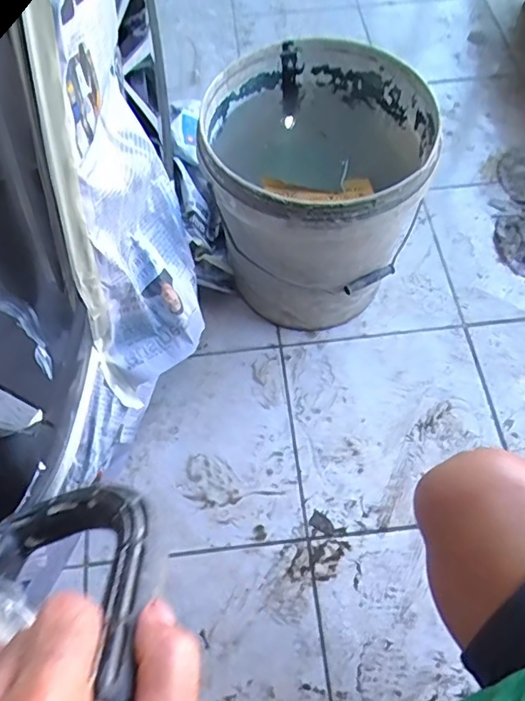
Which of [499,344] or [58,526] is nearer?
[58,526]

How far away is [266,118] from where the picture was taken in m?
0.792

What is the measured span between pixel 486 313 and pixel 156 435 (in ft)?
1.810

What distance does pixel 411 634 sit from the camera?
68.6 cm

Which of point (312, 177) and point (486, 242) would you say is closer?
point (312, 177)

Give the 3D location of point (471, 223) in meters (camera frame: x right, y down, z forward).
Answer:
(0.372, -0.227, 0.983)

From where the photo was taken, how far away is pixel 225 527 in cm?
75.1

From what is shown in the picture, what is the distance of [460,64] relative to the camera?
1.077 meters

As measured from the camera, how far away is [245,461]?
793 mm

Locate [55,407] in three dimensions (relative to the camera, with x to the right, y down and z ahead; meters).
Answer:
(-0.172, 0.048, 0.460)

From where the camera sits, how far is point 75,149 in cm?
40.2

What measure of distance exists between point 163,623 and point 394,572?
550mm

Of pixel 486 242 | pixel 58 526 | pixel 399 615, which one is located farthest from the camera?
pixel 486 242

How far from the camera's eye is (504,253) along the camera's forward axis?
935mm

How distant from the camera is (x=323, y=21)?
118.9cm

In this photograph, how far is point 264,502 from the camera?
0.768 meters

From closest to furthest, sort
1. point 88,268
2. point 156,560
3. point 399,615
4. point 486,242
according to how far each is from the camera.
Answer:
point 156,560, point 88,268, point 399,615, point 486,242

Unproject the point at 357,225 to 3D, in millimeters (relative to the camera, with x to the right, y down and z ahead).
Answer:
(107, -140, 622)

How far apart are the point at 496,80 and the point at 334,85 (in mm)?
491

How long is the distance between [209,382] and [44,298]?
17.91 inches

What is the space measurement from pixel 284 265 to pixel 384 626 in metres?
0.470

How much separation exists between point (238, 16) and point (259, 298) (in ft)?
2.507

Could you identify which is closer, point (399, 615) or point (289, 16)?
point (399, 615)
